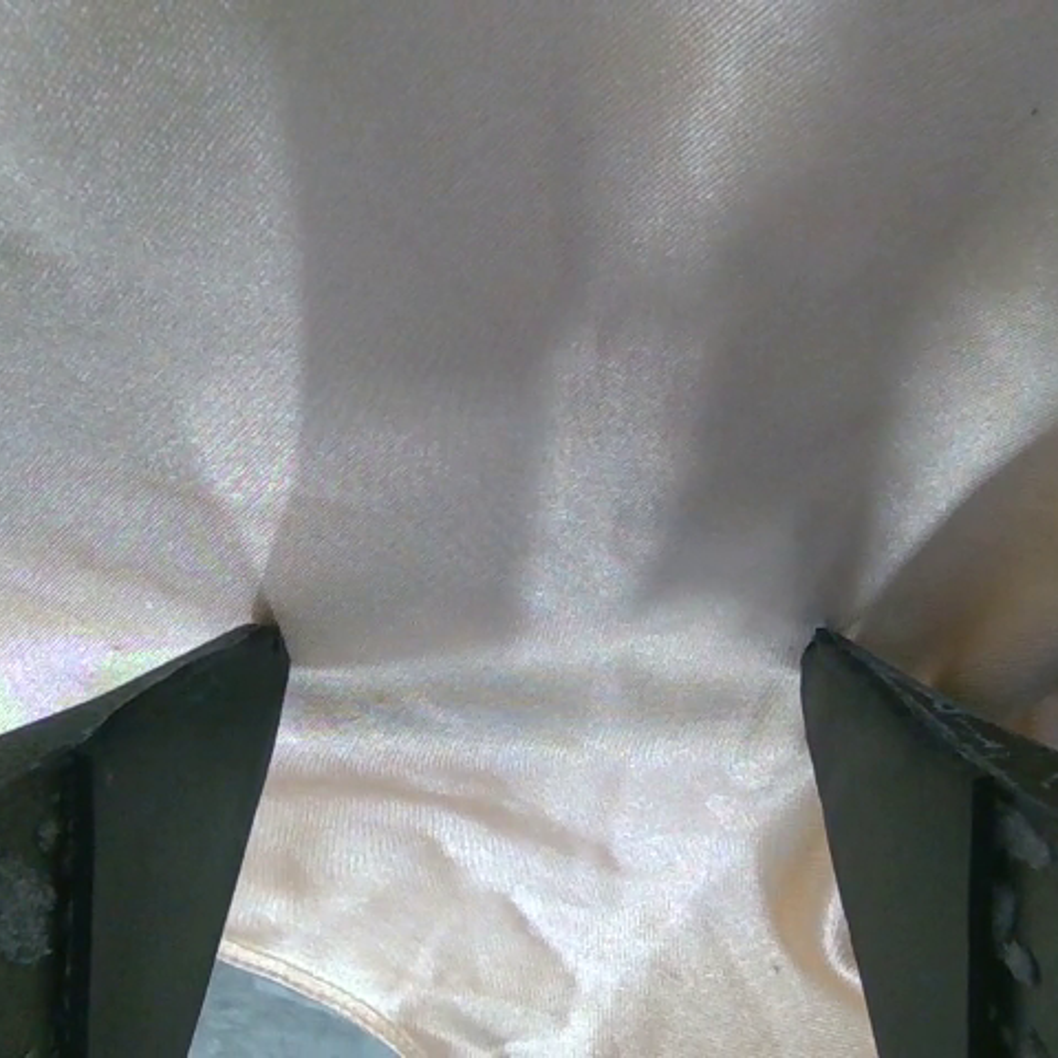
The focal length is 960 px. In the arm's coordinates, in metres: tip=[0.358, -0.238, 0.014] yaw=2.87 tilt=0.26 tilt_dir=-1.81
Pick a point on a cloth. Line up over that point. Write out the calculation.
Cloth: pixel (574, 342)
Going straight down, the gripper lands at: (536, 646)
Error right in the image ≈ 0.006 m
Error up in the image ≈ 0.053 m
Image right, in the arm's axes = (cos(yaw), sin(yaw)) = (cos(2.87), sin(2.87)) = (-0.963, 0.268)
Image up, in the arm's axes = (-sin(yaw), cos(yaw)) = (-0.268, -0.963)
Move = error right × image right + error up × image up = 0.006 × (-0.963, 0.268) + 0.053 × (-0.268, -0.963) = (-0.020, -0.049) m
Goal = tip + move = (0.358, -0.238) + (-0.020, -0.049) = (0.338, -0.287) m
Length of the move = √((-0.020)² + (-0.049)²) = 0.053 m
Lined up before the move (within 0.02 m)? 0.053 ≥ 0.02, so no
